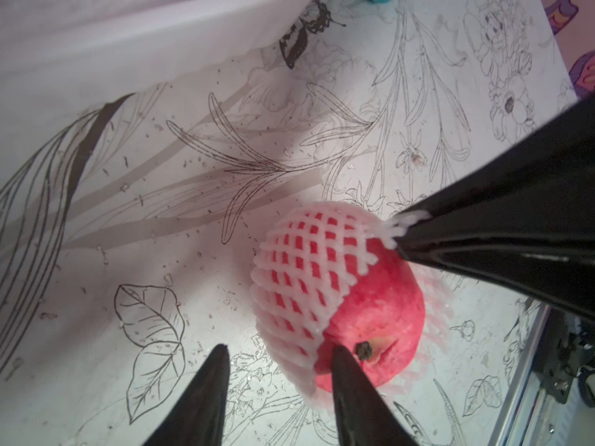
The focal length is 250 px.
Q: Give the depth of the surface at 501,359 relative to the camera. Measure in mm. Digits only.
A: 282
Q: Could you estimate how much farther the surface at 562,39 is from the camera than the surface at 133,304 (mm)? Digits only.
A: 283
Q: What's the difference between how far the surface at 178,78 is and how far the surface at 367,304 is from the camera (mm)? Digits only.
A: 48
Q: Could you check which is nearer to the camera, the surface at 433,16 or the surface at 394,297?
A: surface at 394,297
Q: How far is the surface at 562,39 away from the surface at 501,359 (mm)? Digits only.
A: 461
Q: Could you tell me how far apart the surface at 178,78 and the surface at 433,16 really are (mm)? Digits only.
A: 253
